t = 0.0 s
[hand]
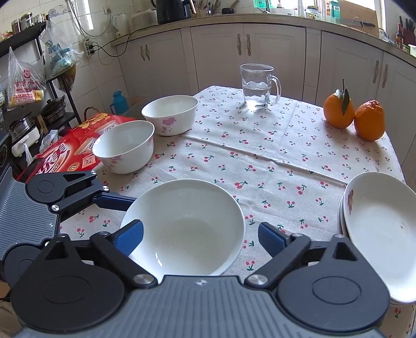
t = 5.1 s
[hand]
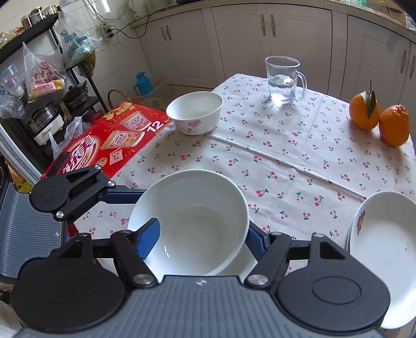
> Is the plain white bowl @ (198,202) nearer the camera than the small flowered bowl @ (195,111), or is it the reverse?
The plain white bowl.
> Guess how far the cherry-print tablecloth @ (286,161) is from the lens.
~29.3 cm.
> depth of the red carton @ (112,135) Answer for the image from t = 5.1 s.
~50.1 cm.
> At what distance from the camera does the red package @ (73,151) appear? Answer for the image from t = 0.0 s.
~44.3 cm.
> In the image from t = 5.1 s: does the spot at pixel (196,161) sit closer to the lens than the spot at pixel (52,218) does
No.
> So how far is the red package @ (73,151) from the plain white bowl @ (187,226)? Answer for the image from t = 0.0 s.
~44.9 cm.
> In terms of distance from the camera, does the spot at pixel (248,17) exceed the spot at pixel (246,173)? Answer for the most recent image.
Yes.
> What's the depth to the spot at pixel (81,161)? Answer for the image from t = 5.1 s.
~46.4 cm.
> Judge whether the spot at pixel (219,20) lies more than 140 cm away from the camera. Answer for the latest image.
No.
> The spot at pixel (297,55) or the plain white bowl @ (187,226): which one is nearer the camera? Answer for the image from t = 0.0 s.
The plain white bowl @ (187,226).
